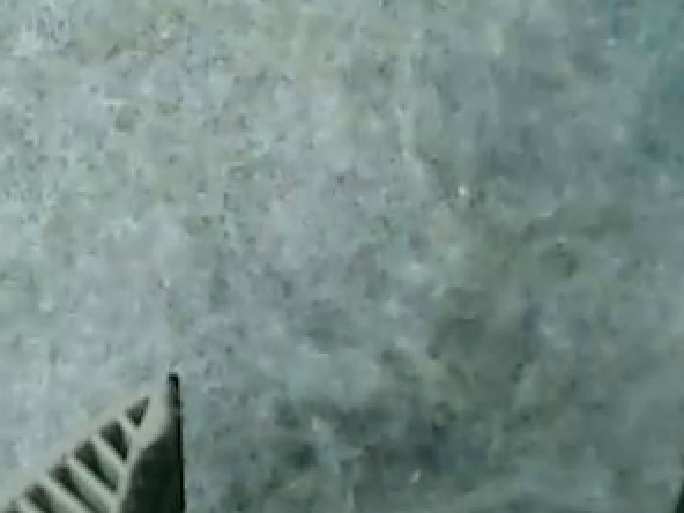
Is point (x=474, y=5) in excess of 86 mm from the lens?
yes

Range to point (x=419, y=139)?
It's roughly 156 mm from the lens.

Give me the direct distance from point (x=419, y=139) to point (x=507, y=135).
I'd say 13 mm.

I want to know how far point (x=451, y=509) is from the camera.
145 mm or so.

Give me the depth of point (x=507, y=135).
I'd say 156 mm.

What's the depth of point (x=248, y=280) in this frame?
Point (x=248, y=280) sits about 152 mm away.

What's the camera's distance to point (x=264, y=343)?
Estimated at 151 mm.

